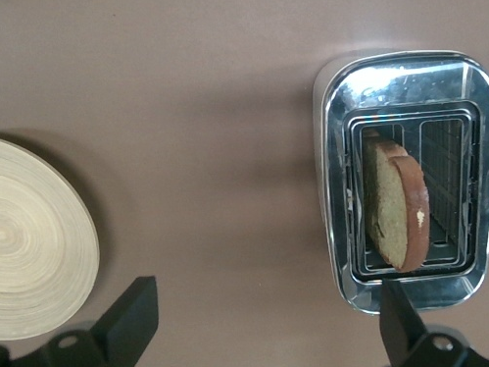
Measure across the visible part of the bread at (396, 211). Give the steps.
Real size: about 10.7 cm
Edge pixels: (394, 142), (398, 270)
Size in the image = sqrt((398 - 394)^2 + (270 - 142)^2) = 128 px
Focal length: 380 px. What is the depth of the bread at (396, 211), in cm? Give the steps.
Distance from the camera = focal length * real size / size in the image = 380 * 10.7 / 128 = 31.8 cm
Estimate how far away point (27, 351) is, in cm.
59.4
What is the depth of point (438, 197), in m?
0.400
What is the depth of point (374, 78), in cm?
31.3
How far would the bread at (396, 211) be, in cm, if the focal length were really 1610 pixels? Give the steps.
Distance from the camera = focal length * real size / size in the image = 1610 * 10.7 / 128 = 134.6 cm
